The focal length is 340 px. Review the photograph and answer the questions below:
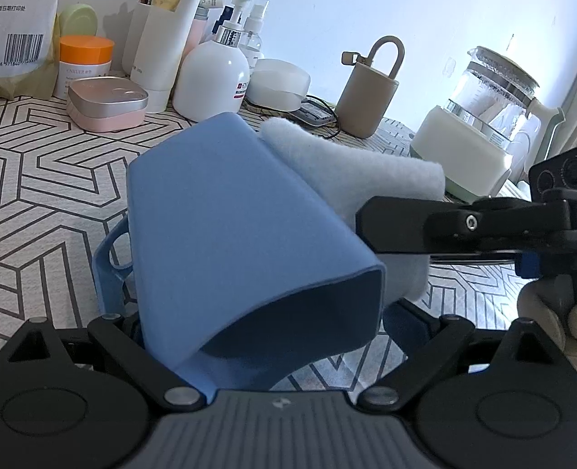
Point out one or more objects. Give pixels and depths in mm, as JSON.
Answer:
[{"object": "grey geometric-line cloth", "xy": [18, 175], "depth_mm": 172}, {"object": "white cloth", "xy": [366, 175], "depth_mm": 115}, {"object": "blue container", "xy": [240, 229], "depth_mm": 101}]

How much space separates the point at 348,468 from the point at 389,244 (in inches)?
3.09

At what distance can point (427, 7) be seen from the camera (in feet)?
1.963

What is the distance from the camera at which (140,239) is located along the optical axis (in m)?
0.106

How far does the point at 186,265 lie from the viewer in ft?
0.318

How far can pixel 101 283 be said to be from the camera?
13.4 cm

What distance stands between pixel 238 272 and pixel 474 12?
1003 millimetres

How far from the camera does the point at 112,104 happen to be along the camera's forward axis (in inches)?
9.45

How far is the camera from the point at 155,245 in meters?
0.103

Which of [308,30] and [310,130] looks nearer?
[310,130]

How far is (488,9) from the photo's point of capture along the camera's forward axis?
2.289 feet

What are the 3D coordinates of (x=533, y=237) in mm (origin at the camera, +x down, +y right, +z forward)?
(2, 80, 90)

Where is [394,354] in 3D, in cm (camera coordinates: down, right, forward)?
(7.3, 6.4, 19.0)

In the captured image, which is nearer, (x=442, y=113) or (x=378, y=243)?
(x=378, y=243)

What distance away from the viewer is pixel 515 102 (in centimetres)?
39.1

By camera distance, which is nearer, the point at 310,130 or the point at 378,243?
the point at 378,243

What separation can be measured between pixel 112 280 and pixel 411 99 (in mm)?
830

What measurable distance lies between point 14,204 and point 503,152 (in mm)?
568
